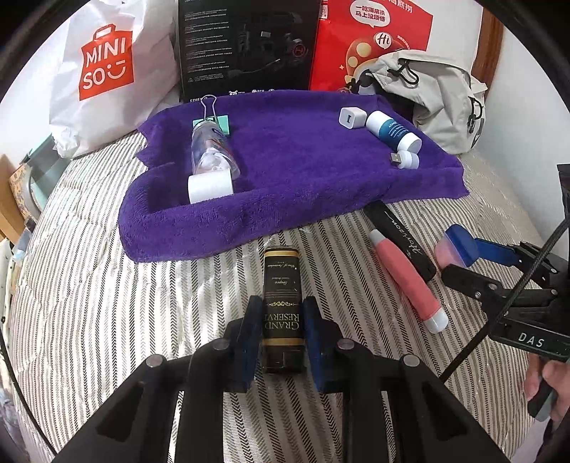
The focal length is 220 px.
1. What is the depth value of the spot at pixel x=127, y=233? Round it.
0.12 m
2. Which one is more distant from the lens: the spot at pixel x=301, y=78 or the spot at pixel x=315, y=305?
The spot at pixel x=301, y=78
3. Estimate the camera's range to the spot at pixel x=120, y=103. Round it.
0.19 m
4. The spot at pixel x=387, y=335 to the spot at pixel x=127, y=233, how far? Round it.
0.18 m
5. Judging by depth only, is the spot at pixel x=180, y=157 nearer to the viewer than the spot at pixel x=387, y=335?
No
6. What is the distance between the camera and the spot at pixel x=219, y=233? Round it.
0.13 m
7. Find the real distance, not the image one, between the spot at pixel x=120, y=103 and the spot at pixel x=301, y=78. Round it.
0.28 m
